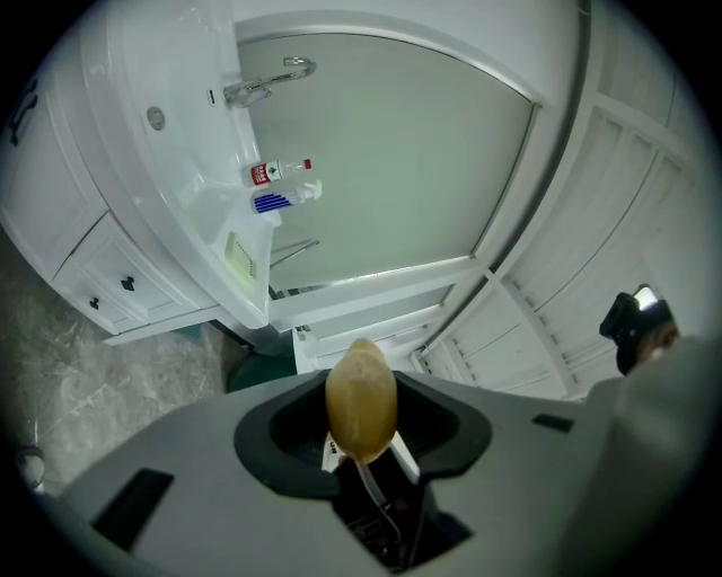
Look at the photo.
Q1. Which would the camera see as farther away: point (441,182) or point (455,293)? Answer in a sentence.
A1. Looking at point (441,182) and point (455,293), the one further back is point (455,293).

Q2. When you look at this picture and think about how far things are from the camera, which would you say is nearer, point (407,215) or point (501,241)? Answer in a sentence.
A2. The nearer to the camera, of point (407,215) and point (501,241), is point (407,215).

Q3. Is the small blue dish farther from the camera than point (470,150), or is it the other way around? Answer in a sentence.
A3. I'd need a view that shows the small blue dish, and this one doesn't.

